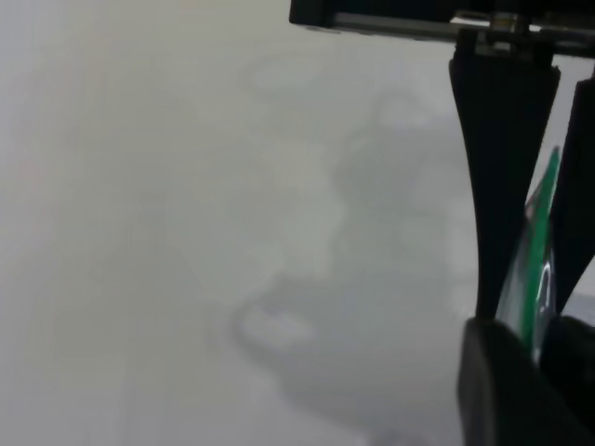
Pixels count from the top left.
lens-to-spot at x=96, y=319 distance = 0.327 m
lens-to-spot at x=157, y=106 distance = 0.424 m
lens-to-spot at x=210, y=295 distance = 0.333 m
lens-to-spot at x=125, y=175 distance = 0.387 m
